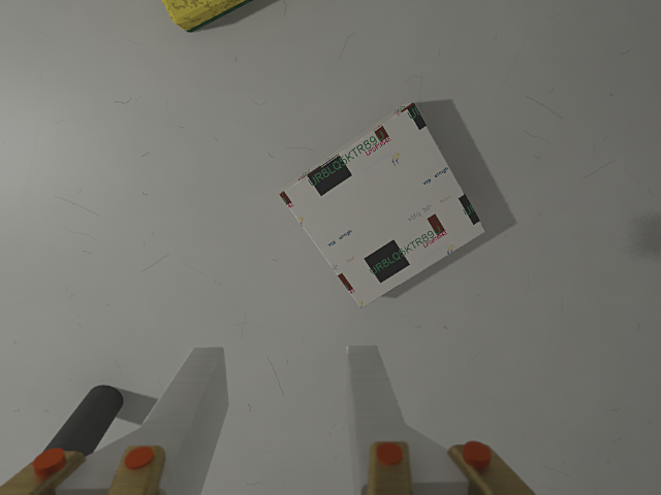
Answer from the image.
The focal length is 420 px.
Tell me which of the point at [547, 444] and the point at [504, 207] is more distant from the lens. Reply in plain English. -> Given the point at [547, 444] and the point at [504, 207], the farther one from the lens is the point at [547, 444].
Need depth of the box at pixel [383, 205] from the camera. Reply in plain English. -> From where the picture was taken, the box at pixel [383, 205] is about 24.6 centimeters away.
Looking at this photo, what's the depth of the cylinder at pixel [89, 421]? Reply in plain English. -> The distance from the camera to the cylinder at pixel [89, 421] is 26.6 centimeters.
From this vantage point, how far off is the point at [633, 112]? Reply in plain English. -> From the viewpoint of this photo, the point at [633, 112] is 26.1 centimeters away.
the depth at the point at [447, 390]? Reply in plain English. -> Measured from the camera, the point at [447, 390] is 31.7 centimeters away.
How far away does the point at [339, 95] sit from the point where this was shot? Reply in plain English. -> The point at [339, 95] has a depth from the camera of 24.8 centimeters.
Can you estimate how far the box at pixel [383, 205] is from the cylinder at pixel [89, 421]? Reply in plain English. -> Going straight from the cylinder at pixel [89, 421] to the box at pixel [383, 205] covers 23.0 centimeters.
